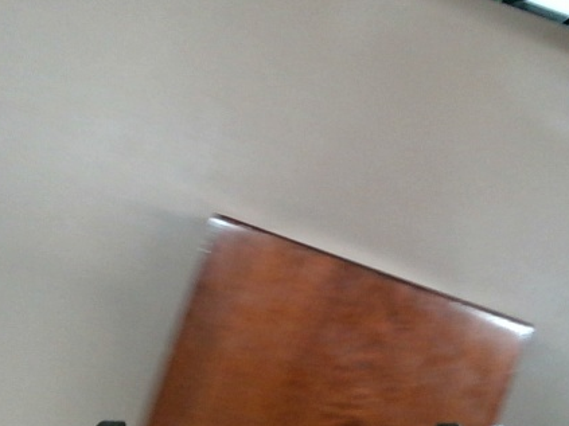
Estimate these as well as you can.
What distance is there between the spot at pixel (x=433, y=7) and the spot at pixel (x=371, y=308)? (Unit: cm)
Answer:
41 cm
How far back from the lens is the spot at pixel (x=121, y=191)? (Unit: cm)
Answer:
64 cm
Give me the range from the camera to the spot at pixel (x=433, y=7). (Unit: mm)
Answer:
626 mm
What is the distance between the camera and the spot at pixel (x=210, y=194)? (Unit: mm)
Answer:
630 mm
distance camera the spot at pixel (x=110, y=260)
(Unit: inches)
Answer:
25 in
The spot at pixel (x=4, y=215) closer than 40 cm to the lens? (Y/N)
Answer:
N
